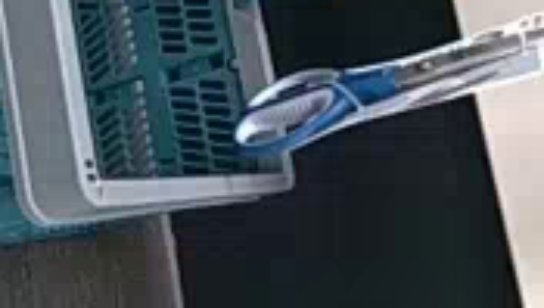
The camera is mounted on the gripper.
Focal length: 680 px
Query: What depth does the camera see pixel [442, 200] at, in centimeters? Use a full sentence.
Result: In this image, the depth of pixel [442, 200] is roughly 43.7 centimeters.
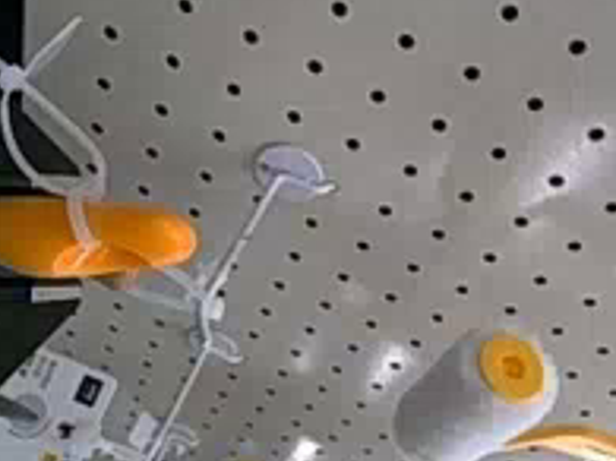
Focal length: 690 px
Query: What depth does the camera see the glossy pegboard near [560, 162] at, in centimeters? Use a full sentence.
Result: In this image, the depth of the glossy pegboard near [560, 162] is roughly 28.7 centimeters.
